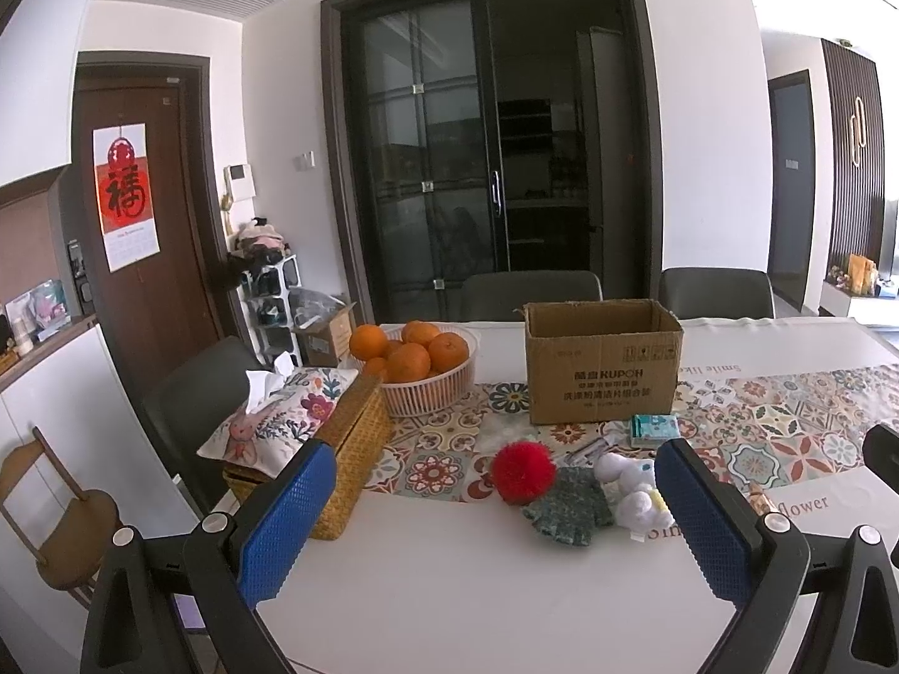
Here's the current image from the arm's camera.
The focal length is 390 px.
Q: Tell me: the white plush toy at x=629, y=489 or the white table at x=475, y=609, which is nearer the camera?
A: white table
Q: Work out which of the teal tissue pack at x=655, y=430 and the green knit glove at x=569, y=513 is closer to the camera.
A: green knit glove
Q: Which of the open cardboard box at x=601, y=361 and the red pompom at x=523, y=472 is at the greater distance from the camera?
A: open cardboard box
